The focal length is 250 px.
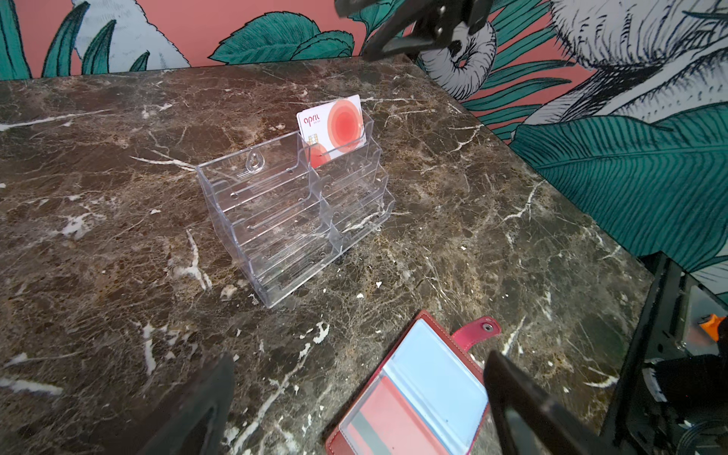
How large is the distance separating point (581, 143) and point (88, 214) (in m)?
0.811

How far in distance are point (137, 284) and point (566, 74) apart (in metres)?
0.769

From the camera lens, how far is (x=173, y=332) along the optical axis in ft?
0.739

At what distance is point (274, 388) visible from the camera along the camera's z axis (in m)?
0.223

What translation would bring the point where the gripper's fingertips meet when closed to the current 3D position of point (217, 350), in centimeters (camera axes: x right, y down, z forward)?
(-12.3, 5.7, 13.3)

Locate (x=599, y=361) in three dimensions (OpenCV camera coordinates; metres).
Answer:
(0.312, 0.171, 0.328)

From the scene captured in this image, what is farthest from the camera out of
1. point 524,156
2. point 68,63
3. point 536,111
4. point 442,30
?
point 524,156

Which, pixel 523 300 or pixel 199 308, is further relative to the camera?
pixel 523 300

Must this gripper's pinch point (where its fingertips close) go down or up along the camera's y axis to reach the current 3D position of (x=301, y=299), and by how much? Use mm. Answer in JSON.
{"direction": "down", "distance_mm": 28}

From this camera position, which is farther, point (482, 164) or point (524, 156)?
point (524, 156)

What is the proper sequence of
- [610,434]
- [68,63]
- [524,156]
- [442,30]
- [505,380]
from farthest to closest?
[524,156] → [68,63] → [610,434] → [442,30] → [505,380]

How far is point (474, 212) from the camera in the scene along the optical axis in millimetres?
421

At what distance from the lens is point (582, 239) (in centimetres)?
45.7

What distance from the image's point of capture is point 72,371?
0.195m

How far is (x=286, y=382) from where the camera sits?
0.747 ft

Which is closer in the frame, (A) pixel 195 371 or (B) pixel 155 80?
(A) pixel 195 371

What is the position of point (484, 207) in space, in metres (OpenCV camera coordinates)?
(0.218, -0.020, 0.434)

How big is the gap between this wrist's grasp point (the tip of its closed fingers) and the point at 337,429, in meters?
0.163

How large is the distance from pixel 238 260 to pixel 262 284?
35 mm

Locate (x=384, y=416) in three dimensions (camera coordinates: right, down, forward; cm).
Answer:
(2.5, 16.2, 22.5)

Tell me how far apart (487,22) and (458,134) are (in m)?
0.282

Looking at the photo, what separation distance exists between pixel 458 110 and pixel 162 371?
0.665m

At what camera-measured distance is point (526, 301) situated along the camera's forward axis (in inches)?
13.76

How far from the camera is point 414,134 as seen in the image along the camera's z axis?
19.63 inches

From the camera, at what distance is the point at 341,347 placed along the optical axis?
25.6cm

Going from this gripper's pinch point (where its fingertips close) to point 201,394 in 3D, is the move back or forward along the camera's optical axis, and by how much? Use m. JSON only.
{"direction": "back", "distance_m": 0.018}

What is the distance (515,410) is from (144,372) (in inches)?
10.30
